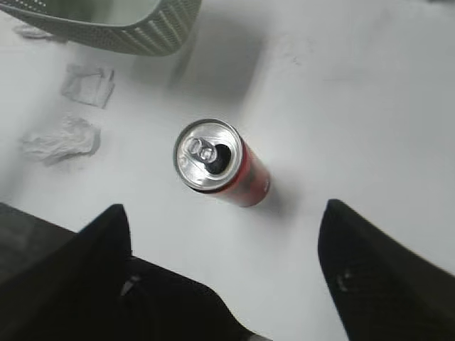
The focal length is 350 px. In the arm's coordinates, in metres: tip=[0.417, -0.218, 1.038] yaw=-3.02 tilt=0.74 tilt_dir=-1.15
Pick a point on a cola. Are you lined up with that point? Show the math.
Cola: pixel (217, 160)
Going straight down, the gripper lands at: (286, 246)
Offset right in the image ≈ -0.034 m
Offset up in the image ≈ 0.058 m
Image right, in the arm's axes = (cos(yaw), sin(yaw)) = (cos(-3.02), sin(-3.02)) = (-0.993, -0.121)
Image up, in the arm's axes = (-sin(yaw), cos(yaw)) = (0.121, -0.993)
Move = offset right × image right + offset up × image up = -0.034 × (-0.993, -0.121) + 0.058 × (0.121, -0.993) = (0.041, -0.053) m
Target = tip + move = (0.417, -0.218) + (0.041, -0.053) = (0.458, -0.271) m
Length of the move = √(0.041² + (-0.053)²) = 0.067 m
Lined up (within 0.02 m)? 0.067 ≥ 0.02, so no
